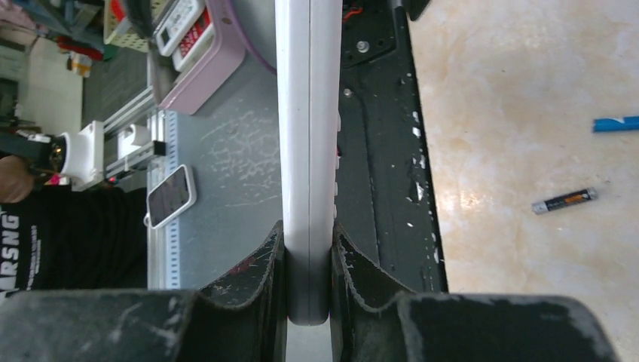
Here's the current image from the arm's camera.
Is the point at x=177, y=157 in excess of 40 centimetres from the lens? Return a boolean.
true
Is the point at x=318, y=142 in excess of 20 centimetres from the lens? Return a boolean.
false
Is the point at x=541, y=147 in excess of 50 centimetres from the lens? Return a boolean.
false
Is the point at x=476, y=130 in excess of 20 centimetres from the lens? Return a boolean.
true
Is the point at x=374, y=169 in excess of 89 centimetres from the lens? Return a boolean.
false
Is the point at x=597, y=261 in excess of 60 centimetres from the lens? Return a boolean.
false
